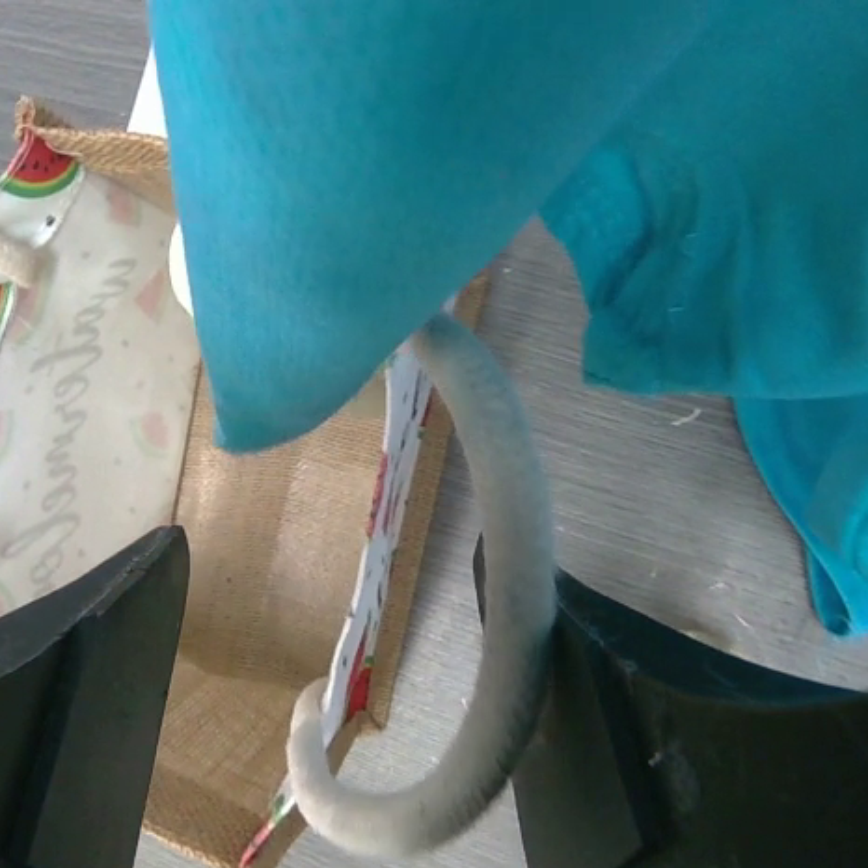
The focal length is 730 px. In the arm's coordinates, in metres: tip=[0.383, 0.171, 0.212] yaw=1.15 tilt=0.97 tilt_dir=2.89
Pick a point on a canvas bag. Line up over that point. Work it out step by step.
Canvas bag: pixel (306, 531)
Spot straight below the gripper: (383, 533)
Gap right in the image ≈ -0.063 m
Gap up in the image ≈ -0.004 m
Image right, in the arm's axes = (cos(yaw), sin(yaw)) = (cos(1.15), sin(1.15)) = (0.408, 0.913)
Image up, in the arm's axes = (-sin(yaw), cos(yaw)) = (-0.913, 0.408)
Move = gap right × image right + gap up × image up = -0.063 × (0.408, 0.913) + (-0.004) × (-0.913, 0.408) = (-0.022, -0.059) m
Target = tip + move = (0.383, 0.171) + (-0.022, -0.059) = (0.361, 0.112) m
Distance to move = √((-0.022)² + (-0.059)²) = 0.063 m
Lined up before moving (within 0.02 m)? 0.063 ≥ 0.02, so no
